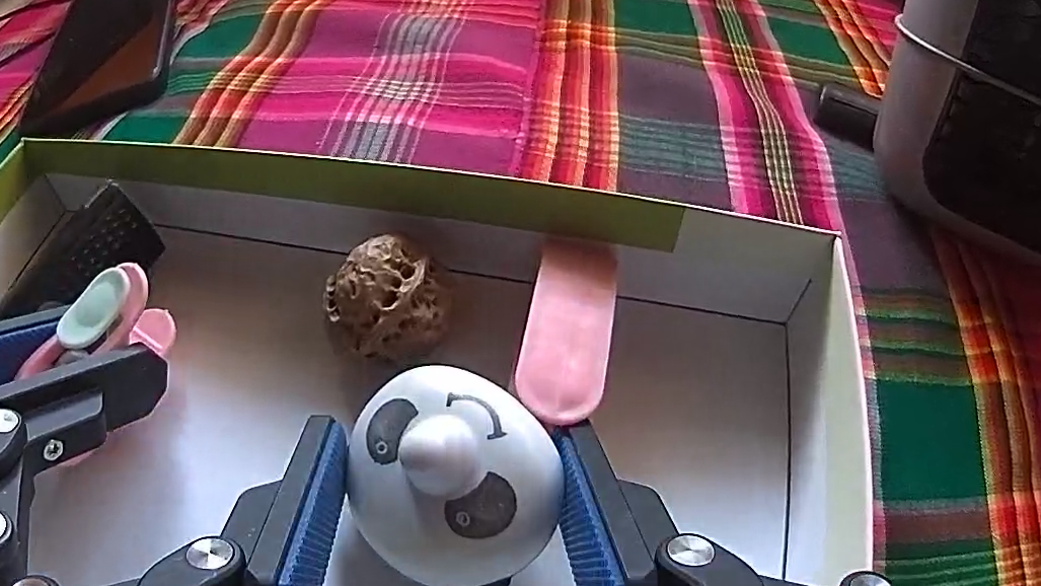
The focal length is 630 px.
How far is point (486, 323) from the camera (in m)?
0.15
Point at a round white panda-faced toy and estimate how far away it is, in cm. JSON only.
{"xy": [454, 482], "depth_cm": 10.2}
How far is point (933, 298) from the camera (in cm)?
14.5
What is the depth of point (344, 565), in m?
0.12
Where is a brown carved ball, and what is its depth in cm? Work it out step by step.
Location: (386, 294)
Opposite edges: (346, 259), (432, 346)
Size in the image = √((432 - 346)² + (346 - 259)²) = 122 px
Actual size ≈ 2.7 cm
Distance = focal length × actual size / size in the image = 630 × 2.7 / 122 = 13.9 cm
